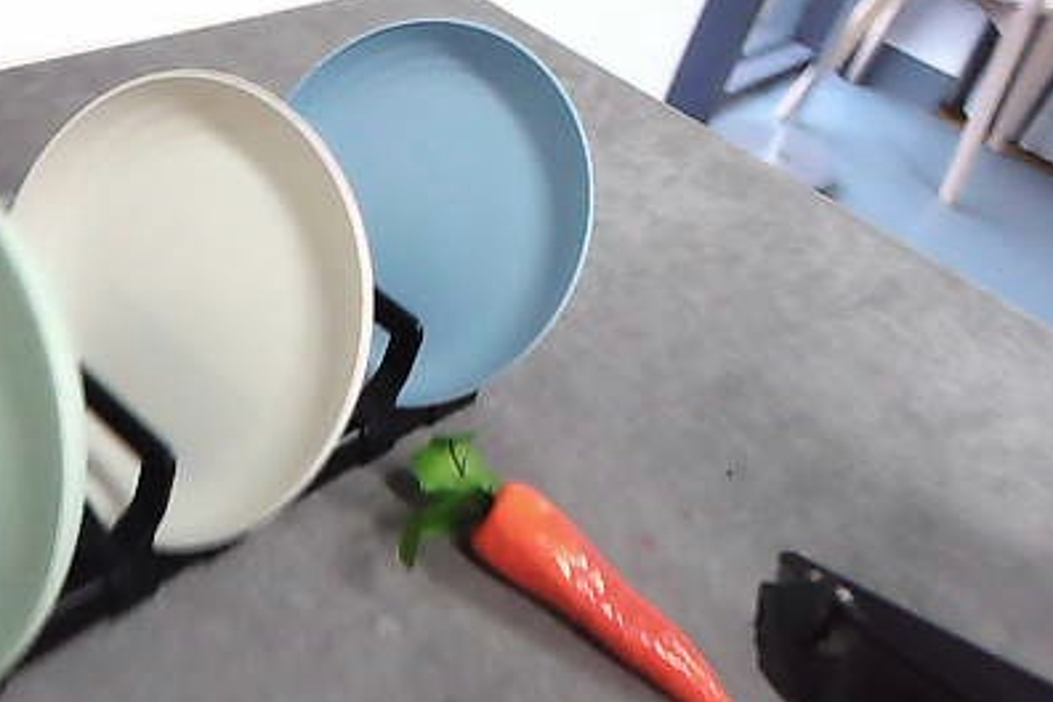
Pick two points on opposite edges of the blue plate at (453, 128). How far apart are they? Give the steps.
Real size ≈ 18.5 cm
Edges: (405, 25), (523, 353)
Size in pixels = √((523 - 405)² + (353 - 25)²) = 349 px
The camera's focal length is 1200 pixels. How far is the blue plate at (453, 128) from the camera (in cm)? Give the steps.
Depth = focal length · real size / size in pixels = 1200 · 18.5 / 349 = 63.6 cm
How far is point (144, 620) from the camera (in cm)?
51.8
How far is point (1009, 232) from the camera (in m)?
2.65
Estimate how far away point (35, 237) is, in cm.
55.6
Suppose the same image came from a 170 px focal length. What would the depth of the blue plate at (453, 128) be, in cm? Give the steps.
Depth = focal length · real size / size in pixels = 170 · 18.5 / 349 = 9.0 cm
